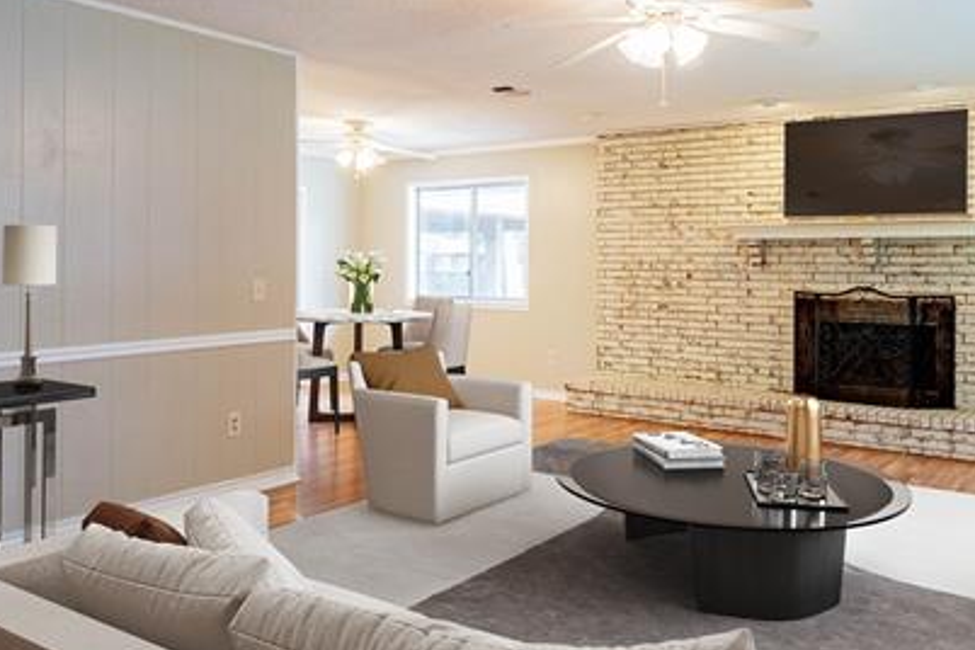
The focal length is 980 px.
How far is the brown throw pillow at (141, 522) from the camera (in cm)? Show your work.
Edge pixels: (84, 516), (186, 538)
Actual size ≈ 24.2 cm
Size in pixels = √((186 - 84)² + (538 - 516)²) = 104 px
Distance = focal length × actual size / size in pixels = 980 × 24.2 / 104 = 228.0 cm
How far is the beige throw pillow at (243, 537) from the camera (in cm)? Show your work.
Edge pixels: (182, 529), (306, 577)
Actual size ≈ 30.4 cm
Size in pixels = √((306 - 182)² + (577 - 529)²) = 133 px
Distance = focal length × actual size / size in pixels = 980 × 30.4 / 133 = 224.0 cm
